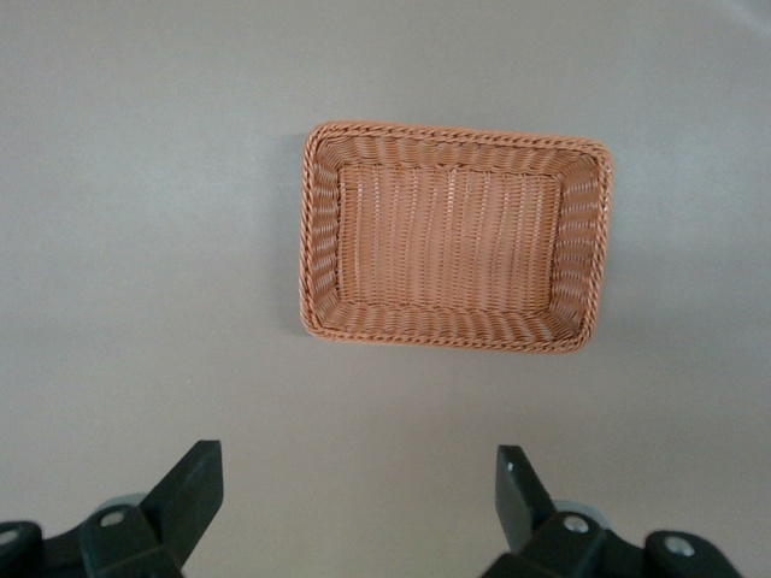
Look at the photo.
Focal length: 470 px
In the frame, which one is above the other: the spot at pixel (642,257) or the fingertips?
the spot at pixel (642,257)

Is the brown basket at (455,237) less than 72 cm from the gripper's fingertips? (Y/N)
Y

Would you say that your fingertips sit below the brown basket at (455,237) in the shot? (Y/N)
Y

